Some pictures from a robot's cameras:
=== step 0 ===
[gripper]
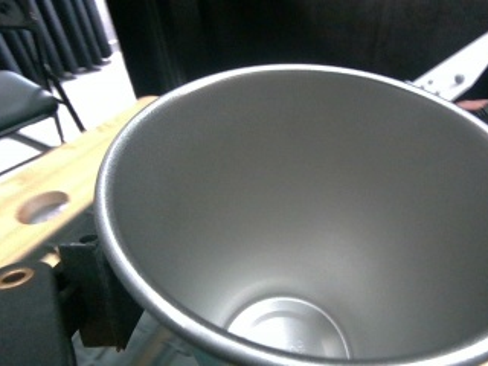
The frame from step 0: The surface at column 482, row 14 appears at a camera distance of 2.5 feet.
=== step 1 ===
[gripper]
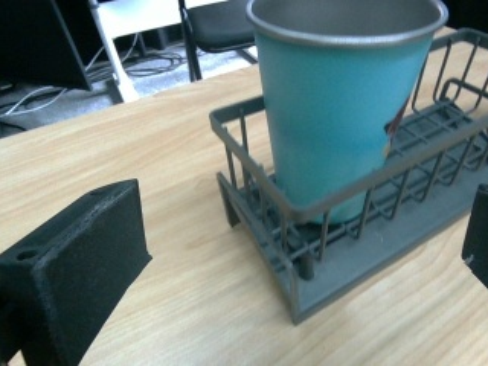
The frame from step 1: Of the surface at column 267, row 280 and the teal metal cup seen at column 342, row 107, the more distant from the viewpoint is the surface at column 267, row 280.
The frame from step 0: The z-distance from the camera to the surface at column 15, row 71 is 5.7 feet.
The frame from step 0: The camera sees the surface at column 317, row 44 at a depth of 3.6 feet.
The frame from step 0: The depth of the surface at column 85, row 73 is 6.7 feet.
